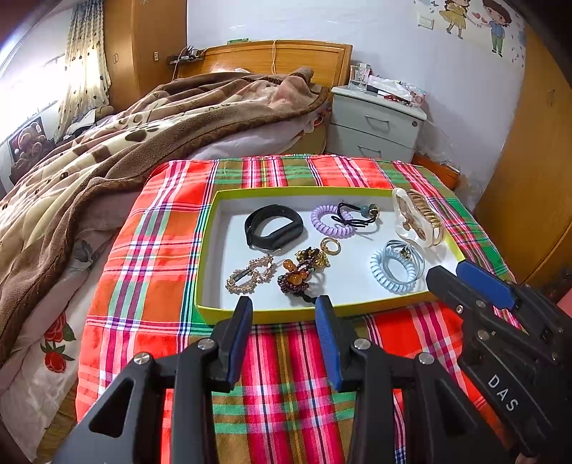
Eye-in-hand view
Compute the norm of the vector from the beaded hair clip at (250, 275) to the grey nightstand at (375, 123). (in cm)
84.6 centimeters.
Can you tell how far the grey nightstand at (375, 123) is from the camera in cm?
73.3 centimeters.
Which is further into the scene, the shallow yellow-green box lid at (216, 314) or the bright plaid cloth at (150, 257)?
The bright plaid cloth.
